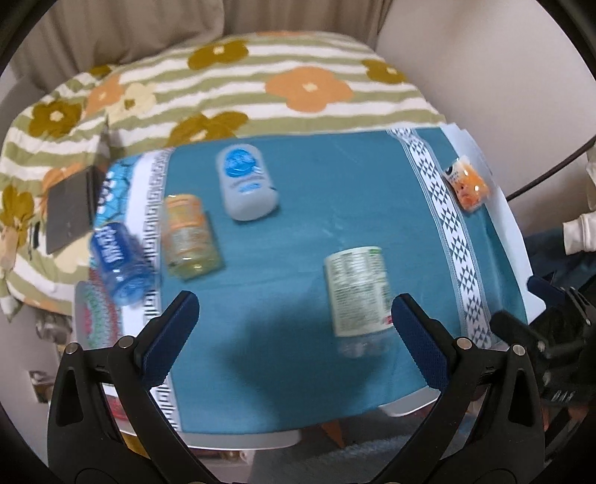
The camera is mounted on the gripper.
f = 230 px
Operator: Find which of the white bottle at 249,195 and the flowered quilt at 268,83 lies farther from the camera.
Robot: flowered quilt
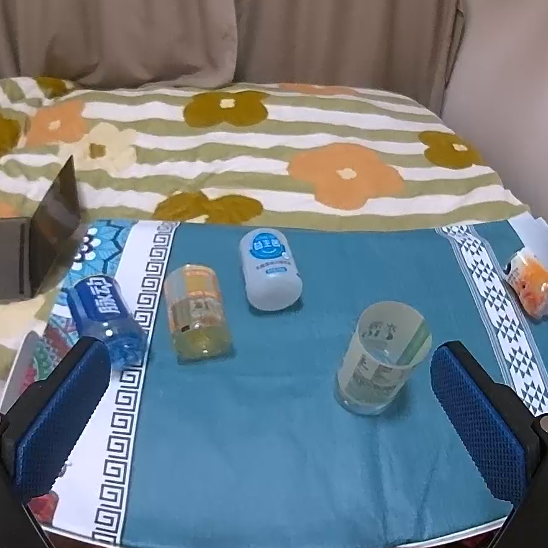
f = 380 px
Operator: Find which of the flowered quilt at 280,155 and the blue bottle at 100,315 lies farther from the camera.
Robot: flowered quilt
